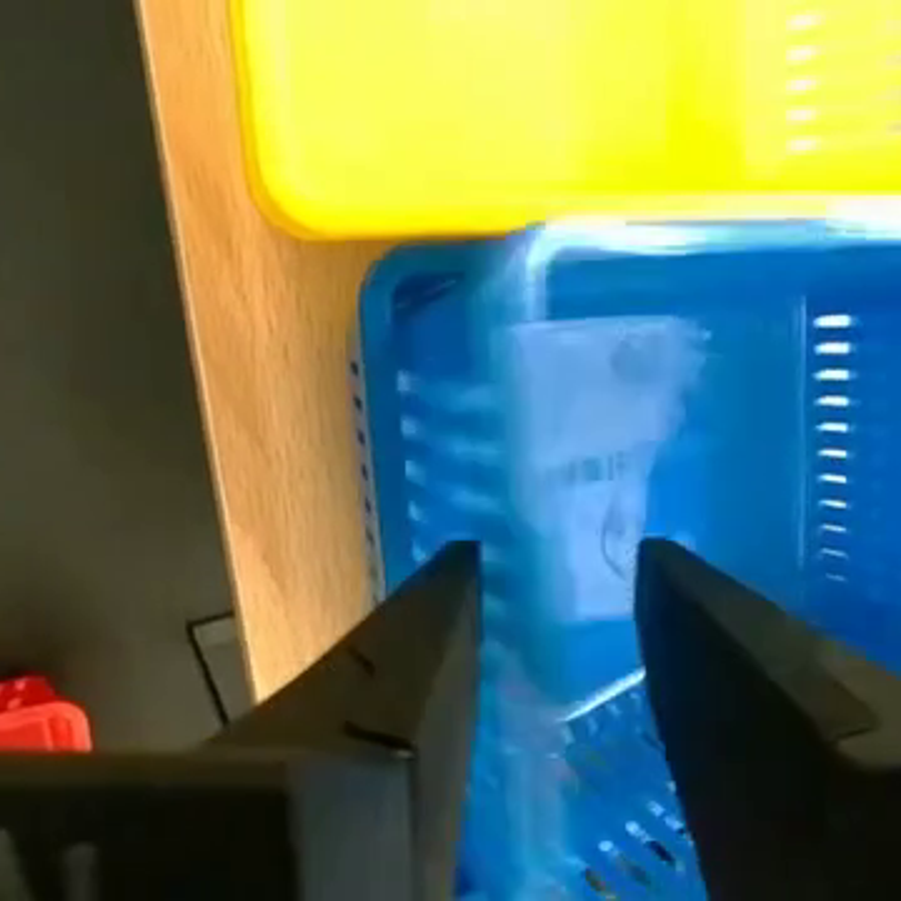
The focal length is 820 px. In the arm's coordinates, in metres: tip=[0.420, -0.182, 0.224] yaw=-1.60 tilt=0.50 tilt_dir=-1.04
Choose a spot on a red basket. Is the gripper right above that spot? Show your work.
Red basket: pixel (13, 714)
Where the gripper would land: (576, 584)
Error right in the image ≈ -0.089 m
Error up in the image ≈ -0.077 m
Image right, in the arm's axes = (cos(yaw), sin(yaw)) = (cos(-1.60), sin(-1.60)) = (-0.029, -1.000)
Image up, in the arm's axes = (-sin(yaw), cos(yaw)) = (1.000, -0.029)
Move = error right × image right + error up × image up = -0.089 × (-0.029, -1.000) + (-0.077) × (1.000, -0.029) = (-0.074, 0.091) m
Goal = tip + move = (0.420, -0.182) + (-0.074, 0.091) = (0.346, -0.091) m
Distance to move = √((-0.074)² + 0.091²) = 0.117 m
Lined up (within 0.02 m)? 0.117 ≥ 0.02, so no
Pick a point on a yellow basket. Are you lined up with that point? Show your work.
Yellow basket: pixel (459, 116)
Where the gripper would land: (576, 584)
Error right in the image ≈ 0.011 m, ignoring height (the point only appears left of the landing spot because of the viewpoint)
Error up in the image ≈ 0.080 m
Image right, in the arm's axes = (cos(yaw), sin(yaw)) = (cos(-1.60), sin(-1.60)) = (-0.029, -1.000)
Image up, in the arm's axes = (-sin(yaw), cos(yaw)) = (1.000, -0.029)
Move = error right × image right + error up × image up = 0.011 × (-0.029, -1.000) + 0.080 × (1.000, -0.029) = (0.080, -0.013) m
Goal = tip + move = (0.420, -0.182) + (0.080, -0.013) = (0.500, -0.195) m
Distance to move = √(0.080² + (-0.013)²) = 0.081 m
Lined up (within 0.02 m)? 0.081 ≥ 0.02, so no
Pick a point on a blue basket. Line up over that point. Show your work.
Blue basket: pixel (752, 389)
Where the gripper would land: (576, 584)
Error right in the image ≈ 0.087 m
Error up in the image ≈ 0.024 m
Image right, in the arm's axes = (cos(yaw), sin(yaw)) = (cos(-1.60), sin(-1.60)) = (-0.029, -1.000)
Image up, in the arm's axes = (-sin(yaw), cos(yaw)) = (1.000, -0.029)
Move = error right × image right + error up × image up = 0.087 × (-0.029, -1.000) + 0.024 × (1.000, -0.029) = (0.021, -0.088) m
Goal = tip + move = (0.420, -0.182) + (0.021, -0.088) = (0.441, -0.270) m
Distance to move = √(0.021² + (-0.088)²) = 0.090 m
Lined up to begin with (within 0.02 m)? 0.090 ≥ 0.02, so no
